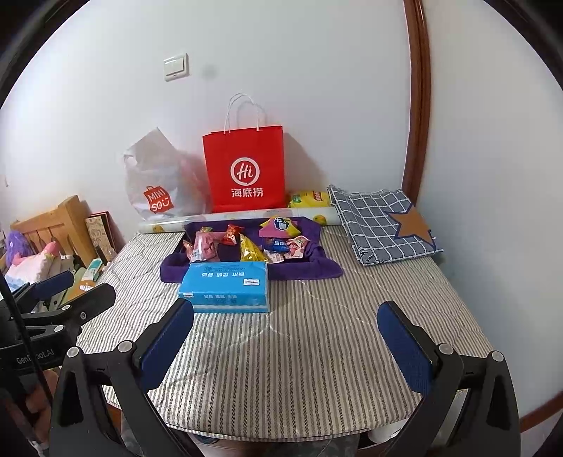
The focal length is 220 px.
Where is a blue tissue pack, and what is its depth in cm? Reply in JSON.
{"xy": [225, 288], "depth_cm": 34.2}
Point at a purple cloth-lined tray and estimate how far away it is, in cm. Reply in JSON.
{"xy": [316, 267], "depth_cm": 43.1}
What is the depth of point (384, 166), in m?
0.69
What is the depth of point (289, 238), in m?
0.53
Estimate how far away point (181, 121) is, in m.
0.57
